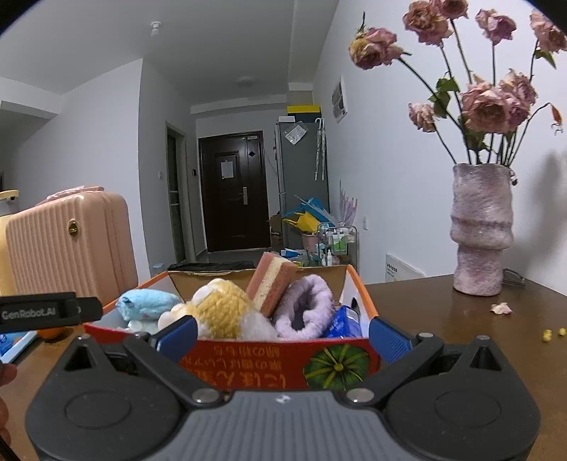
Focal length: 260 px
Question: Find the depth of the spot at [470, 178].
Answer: About 1.2 feet.

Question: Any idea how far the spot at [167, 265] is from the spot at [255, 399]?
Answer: About 11.1 feet.

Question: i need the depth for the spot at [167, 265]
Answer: About 10.2 feet.

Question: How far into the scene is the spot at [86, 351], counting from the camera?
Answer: About 0.2 feet.

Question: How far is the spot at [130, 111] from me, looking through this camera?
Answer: About 7.1 feet.

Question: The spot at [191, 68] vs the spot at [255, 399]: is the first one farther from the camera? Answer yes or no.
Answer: Yes.

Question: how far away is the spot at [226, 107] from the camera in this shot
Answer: About 13.2 feet.

